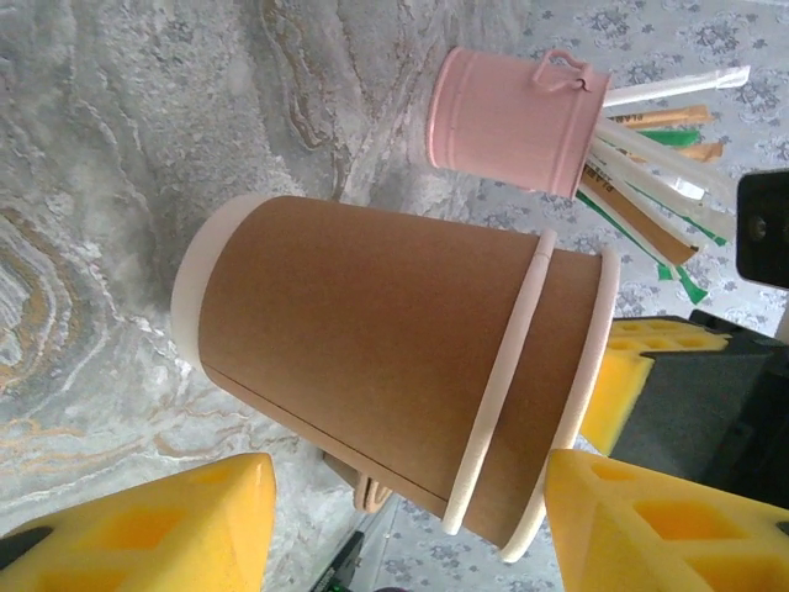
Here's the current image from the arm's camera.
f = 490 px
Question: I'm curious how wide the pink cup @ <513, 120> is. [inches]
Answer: 4.5 in

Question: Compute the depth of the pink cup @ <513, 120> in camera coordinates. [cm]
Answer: 33.4 cm

